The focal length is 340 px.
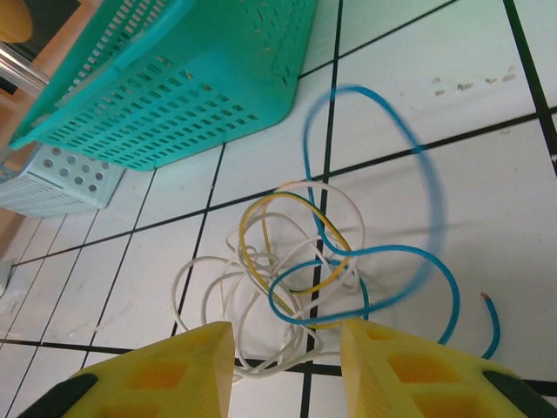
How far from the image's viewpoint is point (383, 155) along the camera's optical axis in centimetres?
17.5

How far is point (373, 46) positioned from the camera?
0.221 metres

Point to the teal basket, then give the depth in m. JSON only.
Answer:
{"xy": [200, 77], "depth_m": 0.193}

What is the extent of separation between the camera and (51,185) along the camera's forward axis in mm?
334

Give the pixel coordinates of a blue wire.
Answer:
(411, 250)

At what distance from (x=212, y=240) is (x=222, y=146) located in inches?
3.48

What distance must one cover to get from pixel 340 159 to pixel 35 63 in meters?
0.764

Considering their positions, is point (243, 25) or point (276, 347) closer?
point (276, 347)

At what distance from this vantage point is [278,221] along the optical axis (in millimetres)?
199

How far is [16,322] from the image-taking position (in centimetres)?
38.1

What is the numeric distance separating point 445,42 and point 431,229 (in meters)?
0.112

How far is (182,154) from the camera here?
298mm

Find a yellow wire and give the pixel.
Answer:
[242,232]

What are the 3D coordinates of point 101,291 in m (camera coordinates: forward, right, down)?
(0.293, -0.152, 0.067)

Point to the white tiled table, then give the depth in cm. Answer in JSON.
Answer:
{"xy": [487, 157], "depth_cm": 14.1}

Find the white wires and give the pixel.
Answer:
(224, 292)

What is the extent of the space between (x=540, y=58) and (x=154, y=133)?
0.237 m

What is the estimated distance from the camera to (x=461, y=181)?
14.3cm

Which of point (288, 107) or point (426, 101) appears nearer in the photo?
point (426, 101)

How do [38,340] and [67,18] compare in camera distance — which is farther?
[67,18]

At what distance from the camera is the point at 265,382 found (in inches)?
6.11

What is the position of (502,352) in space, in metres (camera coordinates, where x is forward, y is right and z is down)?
(0.108, 0.071, 0.044)
